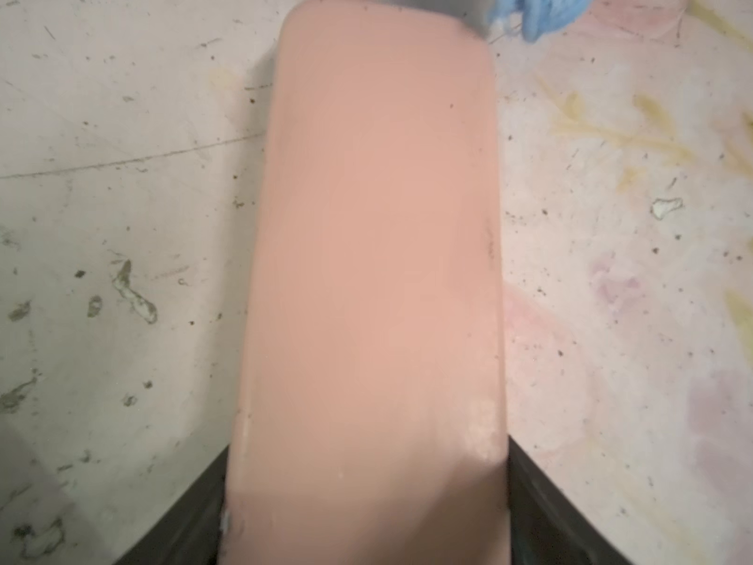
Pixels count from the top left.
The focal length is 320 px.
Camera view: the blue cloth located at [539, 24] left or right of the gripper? From what I can see, right.
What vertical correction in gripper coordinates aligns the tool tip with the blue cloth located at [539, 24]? Shift 0.115 m up.
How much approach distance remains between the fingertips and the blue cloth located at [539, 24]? 0.093 m.
